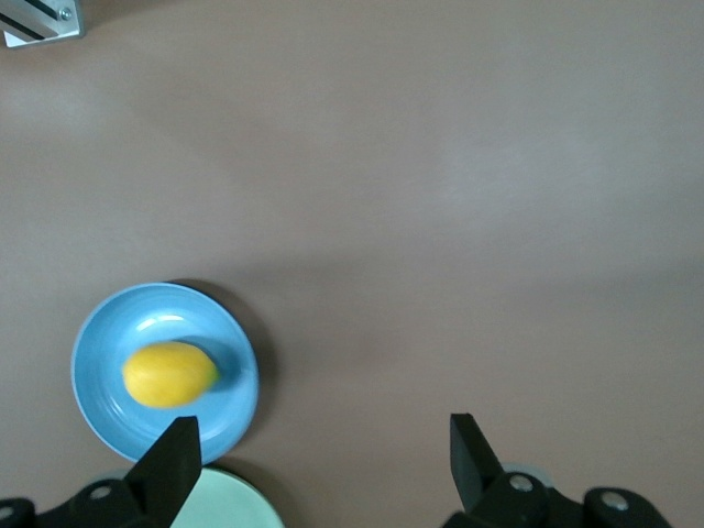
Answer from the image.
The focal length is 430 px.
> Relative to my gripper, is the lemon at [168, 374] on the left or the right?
Left.
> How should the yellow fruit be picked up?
Grip it gently around its middle from above, using just enough force to hold it without squashing it or tipping what it rests in.
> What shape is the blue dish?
The blue dish is round.
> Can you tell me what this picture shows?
A yellow lemon sits in a blue bowl on a plain greyish-beige surface, with part of a pale green round item below it, black gripper fingers at the bottom edge and a metal piece in the top left corner.
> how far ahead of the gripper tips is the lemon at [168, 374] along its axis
23.1 cm.
